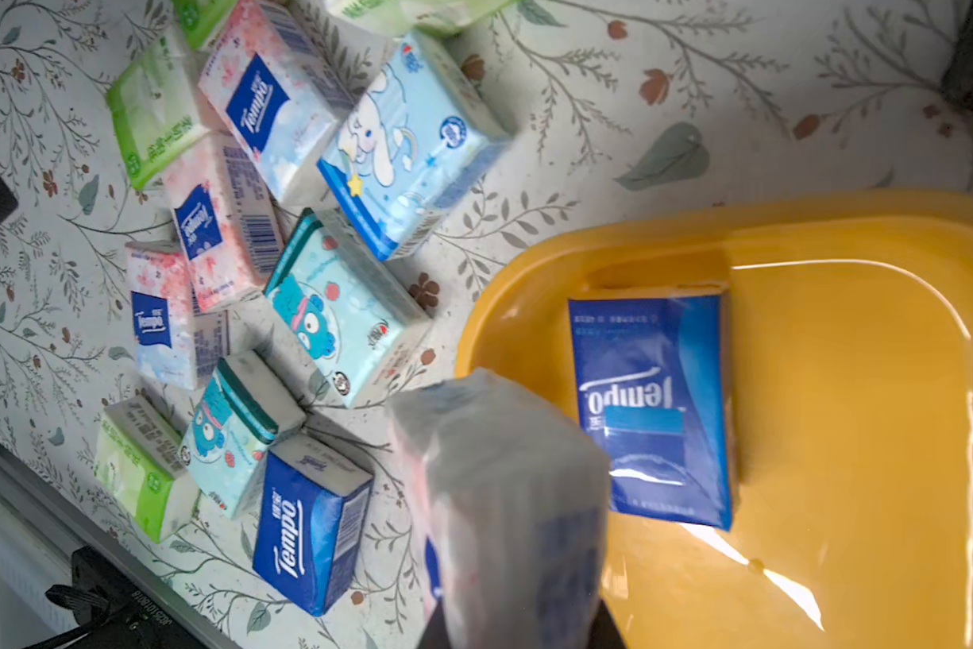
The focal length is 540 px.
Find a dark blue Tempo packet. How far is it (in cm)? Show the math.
Location: (649, 345)
Endpoints: (646, 295), (658, 518)
Size in the image = sqrt((658 - 646)**2 + (518 - 295)**2) = 223 px
Actual size ~ 7.1 cm
Distance from the camera = focal length * actual size / size in the image = 540 * 7.1 / 223 = 17.2 cm
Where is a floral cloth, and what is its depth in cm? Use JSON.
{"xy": [728, 61], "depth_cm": 18.8}
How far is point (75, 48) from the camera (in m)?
0.361
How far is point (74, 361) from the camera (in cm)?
41.8
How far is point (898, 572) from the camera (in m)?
0.182
